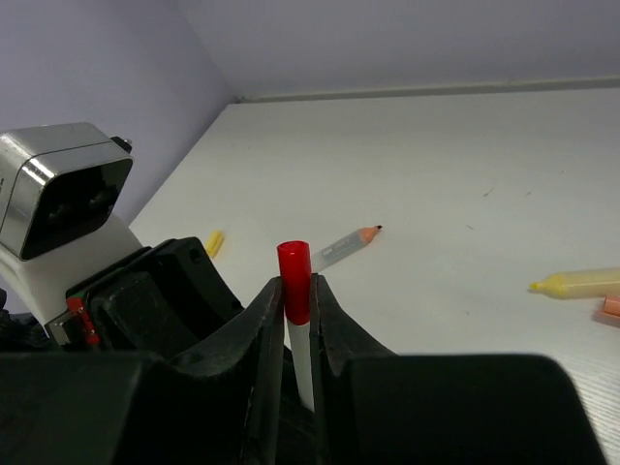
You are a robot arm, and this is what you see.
The straight-line distance between the surface at (533, 97) and the surface at (309, 42) is 390mm.
The actual distance between the surface at (253, 231) and the surface at (516, 259) is close to 364mm.
The range from the camera to the surface at (263, 427) is 85mm.
